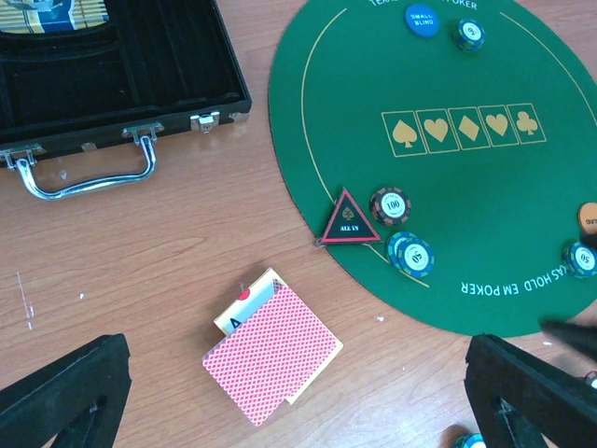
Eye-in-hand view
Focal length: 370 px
Input: If the black red-edged triangle marker located at <351, 219> and the orange disc located at <589, 217> got mixed up and traded places, where would the black red-edged triangle marker located at <351, 219> sit relative to the orange disc located at <589, 217> afterward, right or left?
Output: Right.
Input: If a waterline drawn on the image rose steadily from its bottom edge, which of the black red-edged triangle marker located at <351, 219> or the blue disc located at <422, 19> would it reach first?
Output: The black red-edged triangle marker.
Input: Trimming a strip off just one side edge, which side, left or right, would you crop to cut out the blue disc located at <422, 19> but keep the red-backed card deck located at <270, 359>?
Output: Right.
Input: If this photo were flipped horizontally, left to right, would the orange disc located at <589, 217> be on the right or left side of the red-backed card deck located at <270, 359>?
Output: Left.
